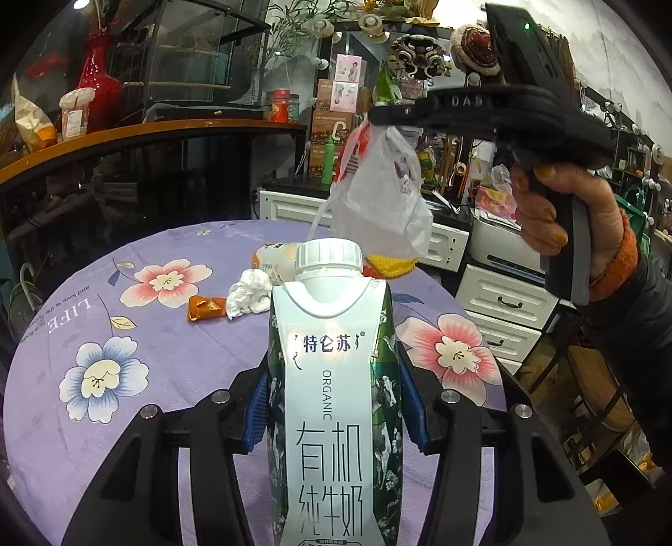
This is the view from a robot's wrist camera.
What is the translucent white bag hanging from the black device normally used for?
Carrying purchased goods

What's the z-distance of the orange wrapper at pixel column 204, row 307 from the camera, in millimeters? A rough figure will do. Say it as you would aloud.
Three hundred five millimetres

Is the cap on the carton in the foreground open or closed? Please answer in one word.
Closed

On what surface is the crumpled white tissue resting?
A table with a purple floral covering

